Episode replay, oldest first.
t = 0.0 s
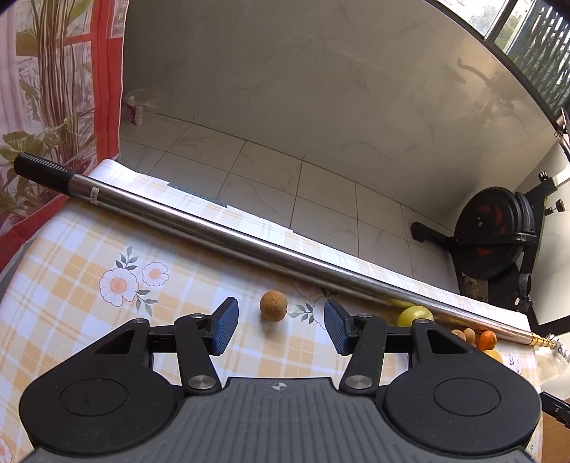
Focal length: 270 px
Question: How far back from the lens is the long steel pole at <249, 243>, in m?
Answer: 0.263 metres

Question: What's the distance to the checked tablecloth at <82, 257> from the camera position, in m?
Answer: 0.210 metres

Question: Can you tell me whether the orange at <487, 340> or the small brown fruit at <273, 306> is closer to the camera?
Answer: the small brown fruit

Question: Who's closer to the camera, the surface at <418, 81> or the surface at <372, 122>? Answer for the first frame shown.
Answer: the surface at <418, 81>

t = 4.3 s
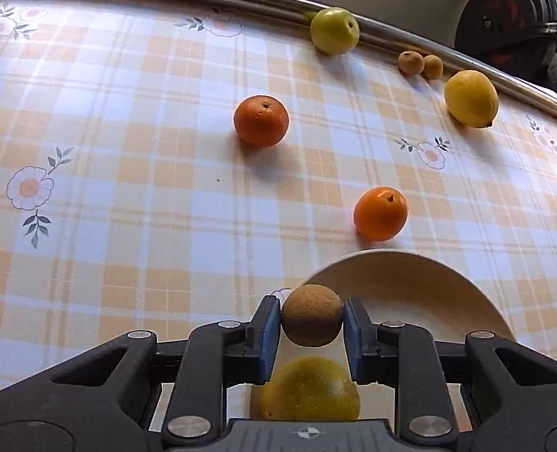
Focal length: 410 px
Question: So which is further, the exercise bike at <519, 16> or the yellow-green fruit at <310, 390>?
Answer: the exercise bike

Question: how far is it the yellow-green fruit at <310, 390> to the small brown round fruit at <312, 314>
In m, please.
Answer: 0.053 metres

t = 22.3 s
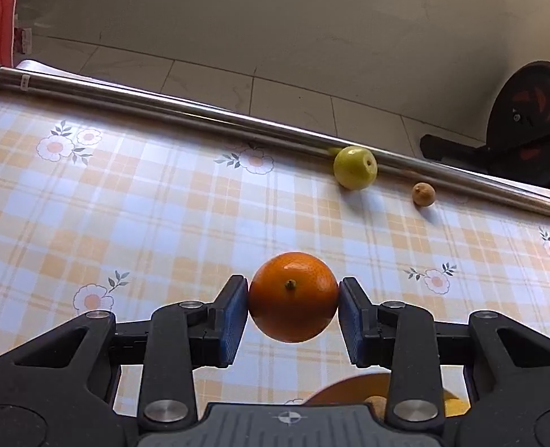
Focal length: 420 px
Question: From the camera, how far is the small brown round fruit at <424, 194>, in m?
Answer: 0.465 metres

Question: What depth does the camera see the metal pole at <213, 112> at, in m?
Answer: 0.446 metres

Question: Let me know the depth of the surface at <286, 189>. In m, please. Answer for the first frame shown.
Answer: 1.134 metres

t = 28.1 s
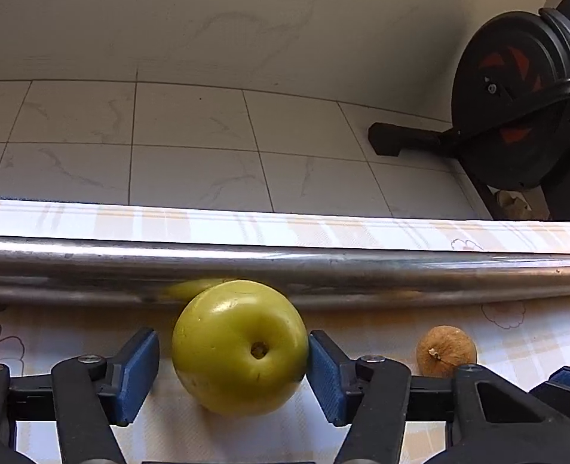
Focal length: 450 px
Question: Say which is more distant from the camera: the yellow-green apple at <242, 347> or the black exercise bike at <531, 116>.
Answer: the black exercise bike

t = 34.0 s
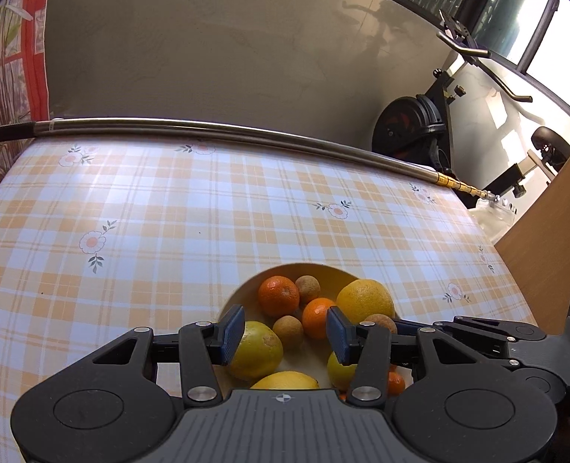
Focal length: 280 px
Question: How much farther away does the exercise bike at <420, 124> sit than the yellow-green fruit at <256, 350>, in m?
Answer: 0.953 metres

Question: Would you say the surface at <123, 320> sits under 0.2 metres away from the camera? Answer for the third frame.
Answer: no

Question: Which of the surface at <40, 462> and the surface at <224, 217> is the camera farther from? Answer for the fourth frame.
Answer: the surface at <224, 217>

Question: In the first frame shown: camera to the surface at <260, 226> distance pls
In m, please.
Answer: 0.326 metres

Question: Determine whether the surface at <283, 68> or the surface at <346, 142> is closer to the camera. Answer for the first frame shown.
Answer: the surface at <283, 68>

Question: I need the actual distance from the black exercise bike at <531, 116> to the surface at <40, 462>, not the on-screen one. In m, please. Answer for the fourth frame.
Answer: 1.115 metres

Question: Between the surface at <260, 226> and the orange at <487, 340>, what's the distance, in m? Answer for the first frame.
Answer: 0.384 metres

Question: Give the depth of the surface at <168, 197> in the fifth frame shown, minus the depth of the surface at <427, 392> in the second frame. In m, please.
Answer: 0.249 metres

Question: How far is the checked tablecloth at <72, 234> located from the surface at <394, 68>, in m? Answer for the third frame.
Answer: 1.382 metres

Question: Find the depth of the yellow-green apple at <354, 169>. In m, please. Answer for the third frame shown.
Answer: 0.436 metres

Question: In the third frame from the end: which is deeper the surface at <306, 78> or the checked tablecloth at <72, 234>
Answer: the surface at <306, 78>

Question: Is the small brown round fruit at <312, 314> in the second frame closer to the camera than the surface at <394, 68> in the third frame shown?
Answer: yes

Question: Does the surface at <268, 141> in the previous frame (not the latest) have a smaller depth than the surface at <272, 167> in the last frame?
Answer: no

